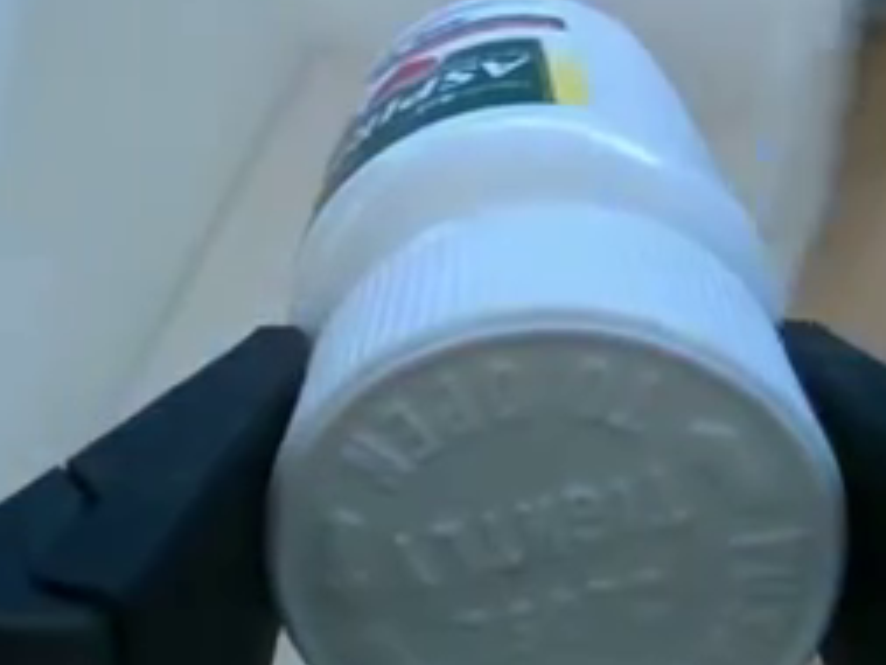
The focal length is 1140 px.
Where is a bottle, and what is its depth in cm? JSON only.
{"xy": [534, 369], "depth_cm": 7.5}
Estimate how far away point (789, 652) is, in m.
0.081
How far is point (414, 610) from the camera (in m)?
0.081
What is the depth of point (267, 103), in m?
0.546
